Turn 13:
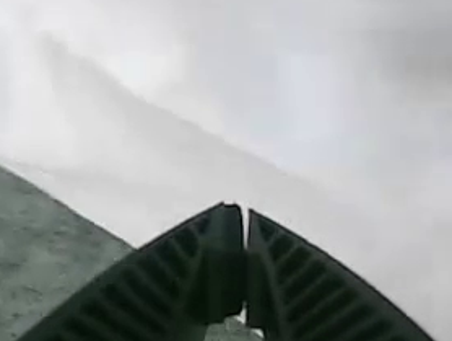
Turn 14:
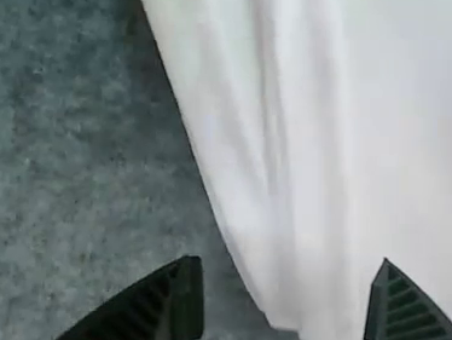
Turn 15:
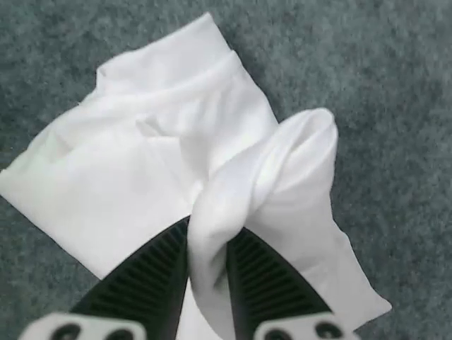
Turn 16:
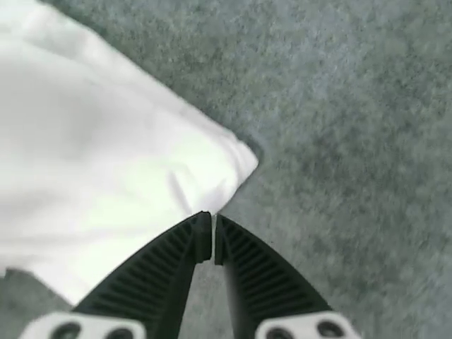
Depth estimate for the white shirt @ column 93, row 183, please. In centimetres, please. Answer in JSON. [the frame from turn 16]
{"result_cm": 19.7}
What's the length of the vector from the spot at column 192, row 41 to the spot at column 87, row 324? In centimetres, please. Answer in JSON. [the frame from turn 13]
{"result_cm": 9.1}
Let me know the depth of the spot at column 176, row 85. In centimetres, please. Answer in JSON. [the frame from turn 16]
{"result_cm": 19.8}
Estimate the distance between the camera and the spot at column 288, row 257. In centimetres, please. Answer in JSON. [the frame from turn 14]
{"result_cm": 16.0}
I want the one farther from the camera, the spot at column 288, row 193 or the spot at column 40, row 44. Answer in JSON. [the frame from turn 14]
{"result": "spot at column 288, row 193"}
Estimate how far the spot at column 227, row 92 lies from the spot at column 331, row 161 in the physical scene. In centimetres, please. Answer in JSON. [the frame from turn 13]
{"result_cm": 3.3}
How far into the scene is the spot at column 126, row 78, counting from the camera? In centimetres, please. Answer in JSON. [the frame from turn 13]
{"result_cm": 18.5}
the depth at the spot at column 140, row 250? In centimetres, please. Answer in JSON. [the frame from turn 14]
{"result_cm": 16.1}
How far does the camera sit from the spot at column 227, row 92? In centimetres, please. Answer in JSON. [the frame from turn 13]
{"result_cm": 18.3}
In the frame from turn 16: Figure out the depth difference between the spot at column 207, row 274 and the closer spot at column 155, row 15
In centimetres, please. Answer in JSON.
{"result_cm": 3.4}
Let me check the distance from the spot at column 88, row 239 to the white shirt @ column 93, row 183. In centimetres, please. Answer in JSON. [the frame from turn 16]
{"result_cm": 3.7}
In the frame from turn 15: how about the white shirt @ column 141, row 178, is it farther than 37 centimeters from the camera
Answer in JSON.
{"result": false}
